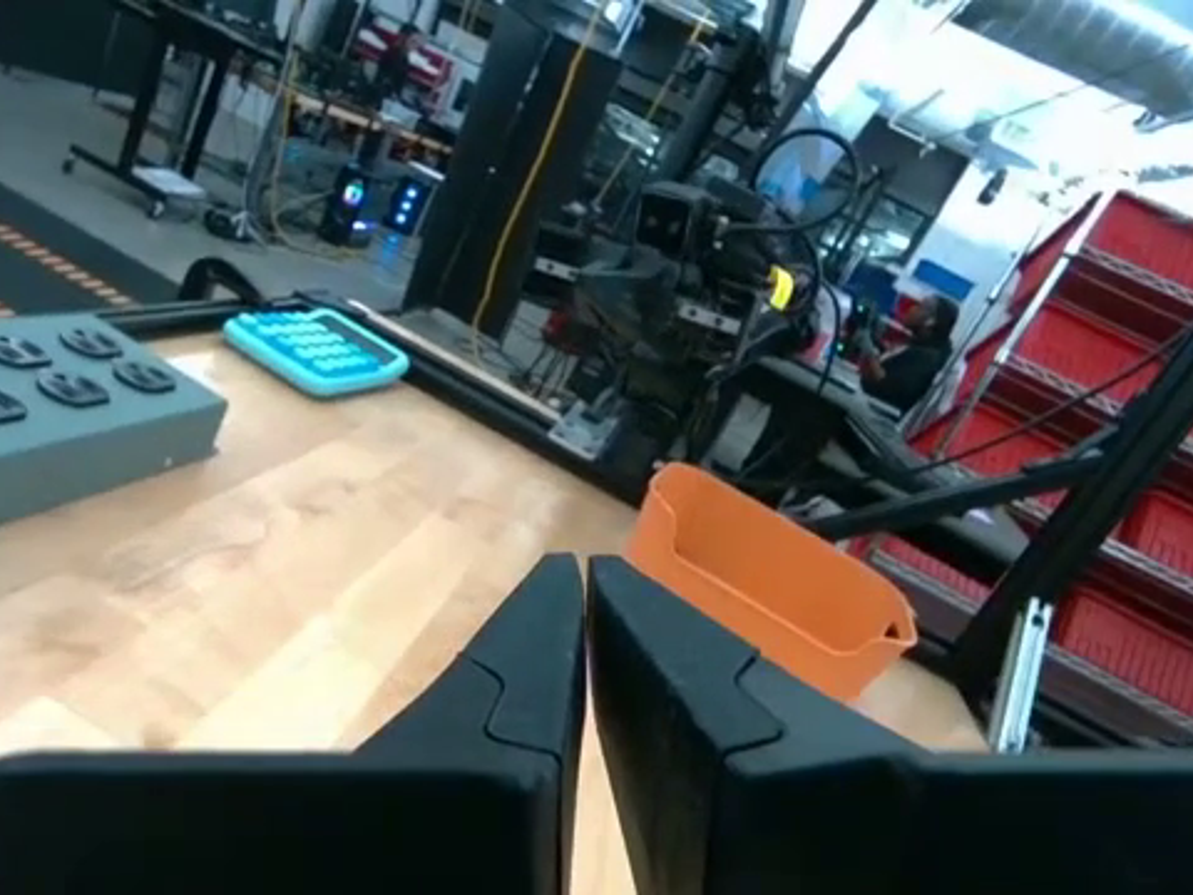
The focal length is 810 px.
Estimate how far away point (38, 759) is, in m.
0.036
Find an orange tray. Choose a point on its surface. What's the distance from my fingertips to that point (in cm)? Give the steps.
Where the fingertips would meet: pixel (583, 596), depth ~ 11.0 cm
Orange tray: pixel (754, 570), depth ~ 64.8 cm
Forward = object depth - fingertip depth = 64.8 - 11.0 = 53.8 cm
Right of the fingertips ~ 18.7 cm
Down from the fingertips ~ 7.3 cm
Total distance = sqrt(forward**2 + right**2 + down**2) = sqrt(53.8**2 + 18.7**2 + 7.3**2) = 57.4 cm
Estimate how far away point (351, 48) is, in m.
4.635
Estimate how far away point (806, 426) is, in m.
1.007
